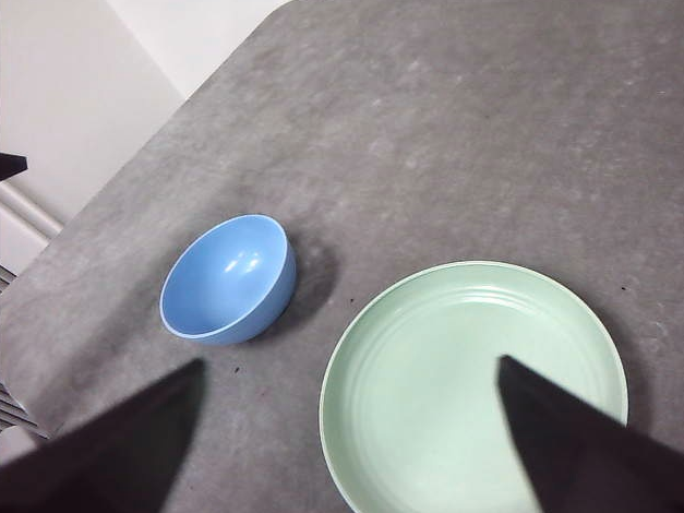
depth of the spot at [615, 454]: 7.6 cm
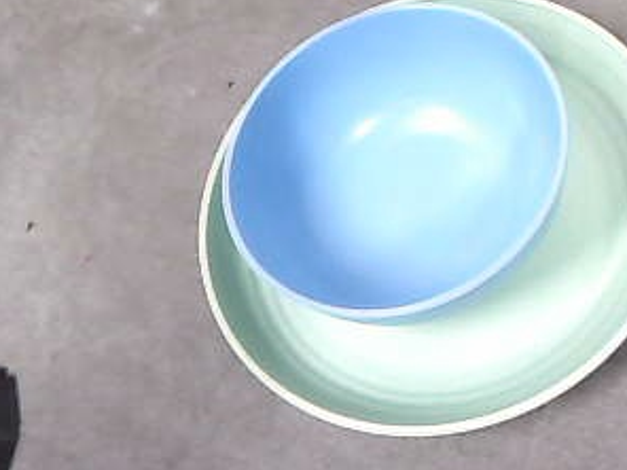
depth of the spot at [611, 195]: 38.2 cm
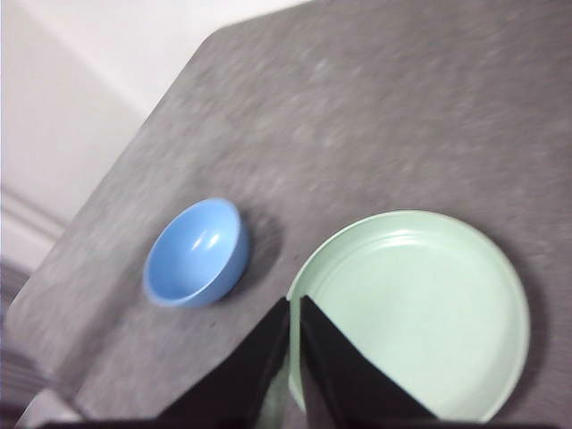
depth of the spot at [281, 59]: 70.5 cm
